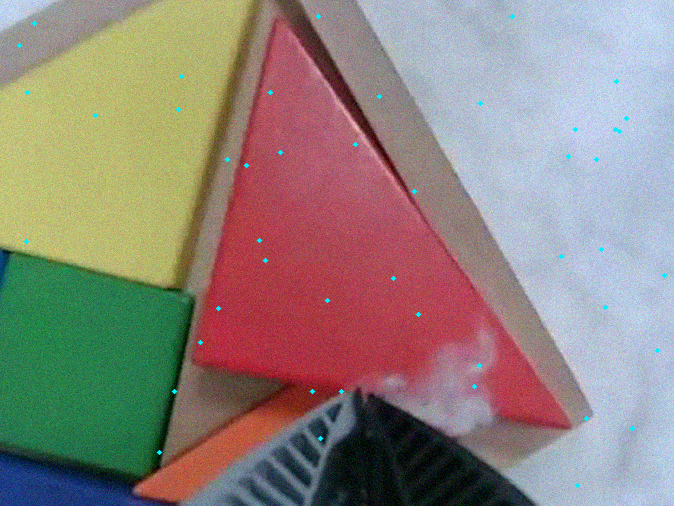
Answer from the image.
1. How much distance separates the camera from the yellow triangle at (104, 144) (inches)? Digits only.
5.8
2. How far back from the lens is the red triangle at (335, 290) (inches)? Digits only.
5.4
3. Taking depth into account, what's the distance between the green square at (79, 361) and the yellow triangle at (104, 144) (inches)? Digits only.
1.7
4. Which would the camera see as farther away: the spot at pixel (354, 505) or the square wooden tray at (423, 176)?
square wooden tray at (423, 176)
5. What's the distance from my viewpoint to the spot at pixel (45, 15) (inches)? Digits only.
5.9
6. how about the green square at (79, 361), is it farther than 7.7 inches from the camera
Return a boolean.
false
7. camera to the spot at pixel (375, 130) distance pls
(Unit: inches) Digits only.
5.7
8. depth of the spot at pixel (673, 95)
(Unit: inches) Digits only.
5.8
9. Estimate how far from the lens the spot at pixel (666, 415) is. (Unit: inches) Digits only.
5.6
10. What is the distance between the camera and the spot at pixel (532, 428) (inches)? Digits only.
5.4
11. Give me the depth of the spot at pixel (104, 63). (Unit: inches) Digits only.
5.8
